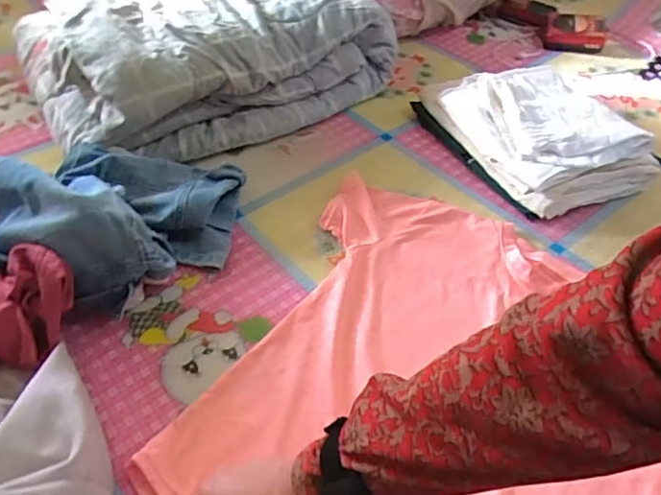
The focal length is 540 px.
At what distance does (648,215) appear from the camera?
0.845m

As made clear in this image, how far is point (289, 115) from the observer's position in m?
0.925

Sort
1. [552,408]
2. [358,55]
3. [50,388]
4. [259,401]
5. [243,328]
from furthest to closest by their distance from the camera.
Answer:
[358,55], [243,328], [259,401], [50,388], [552,408]

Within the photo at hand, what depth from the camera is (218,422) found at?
568 mm

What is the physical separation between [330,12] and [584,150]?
460 mm

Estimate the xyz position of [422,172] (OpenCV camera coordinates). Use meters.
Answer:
(0.145, -0.120, 0.866)

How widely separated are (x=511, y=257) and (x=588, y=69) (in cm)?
59.7

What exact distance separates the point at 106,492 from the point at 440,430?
0.333 metres

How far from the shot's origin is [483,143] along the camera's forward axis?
2.787 ft

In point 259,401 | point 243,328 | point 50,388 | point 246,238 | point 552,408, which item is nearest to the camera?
point 552,408

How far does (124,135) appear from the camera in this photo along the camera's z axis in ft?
2.610

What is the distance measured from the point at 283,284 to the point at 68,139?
16.58 inches

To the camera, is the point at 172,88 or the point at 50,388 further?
the point at 172,88

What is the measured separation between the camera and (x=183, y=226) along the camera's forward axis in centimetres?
72.6

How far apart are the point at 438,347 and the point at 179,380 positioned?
0.980 ft

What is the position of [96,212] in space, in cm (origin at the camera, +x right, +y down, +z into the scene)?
(-26.6, -4.0, 60.3)

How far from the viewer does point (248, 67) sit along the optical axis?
842mm

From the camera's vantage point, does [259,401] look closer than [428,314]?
Yes

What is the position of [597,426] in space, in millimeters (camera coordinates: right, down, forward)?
(135, 91, 280)

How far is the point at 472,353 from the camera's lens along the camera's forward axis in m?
0.326

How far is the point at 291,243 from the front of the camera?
754mm

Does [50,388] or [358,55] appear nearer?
[50,388]

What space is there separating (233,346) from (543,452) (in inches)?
16.04
